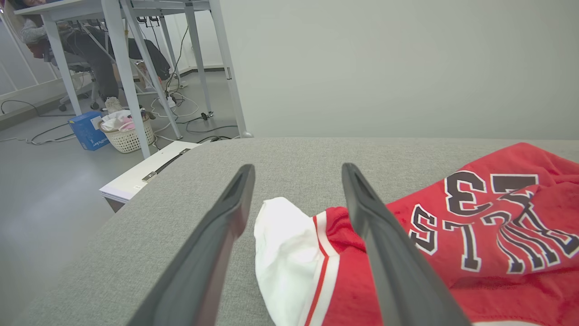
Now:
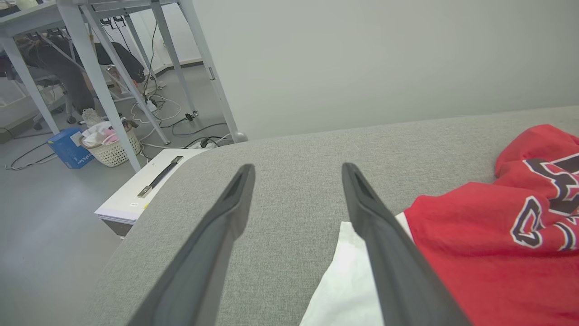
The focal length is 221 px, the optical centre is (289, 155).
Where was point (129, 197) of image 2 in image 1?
[134, 180]
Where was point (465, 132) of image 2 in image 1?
[462, 151]
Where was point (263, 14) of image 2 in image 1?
[283, 23]
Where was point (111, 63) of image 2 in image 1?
[141, 58]
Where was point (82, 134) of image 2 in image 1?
[102, 118]
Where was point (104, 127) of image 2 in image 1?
[123, 114]
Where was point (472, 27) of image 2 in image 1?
[483, 55]
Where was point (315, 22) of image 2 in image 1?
[331, 35]
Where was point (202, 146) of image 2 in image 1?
[211, 142]
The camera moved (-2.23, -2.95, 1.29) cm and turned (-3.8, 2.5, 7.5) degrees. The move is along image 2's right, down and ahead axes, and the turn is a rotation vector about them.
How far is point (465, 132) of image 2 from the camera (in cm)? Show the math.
Same point in image 1: (462, 151)
Lens distortion: small
Corrected for the turn = (462, 151) rotated by (3.8, -2.5, -7.5) degrees = (445, 115)
Shift in x = 445 - 465 = -20 px
Pixels from centre = 445 - 289 = 156 px
Depth = (focal length × move right - pixels from centre × move ahead) / shift = (221 × (-2.23) - 156 × 1.29) / (-20) = (-492.83 - 201.24) / (-20) = -694.07 / (-20) = 34.7 cm
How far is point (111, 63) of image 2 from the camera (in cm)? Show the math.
Same point in image 1: (141, 58)
Lens distortion: small
Corrected for the turn = (141, 58) rotated by (3.8, -2.5, -7.5) degrees = (109, 59)
Shift in y = 59 - 63 = -4 px, too small to triangulate
Depth ≈ 204.1 cm
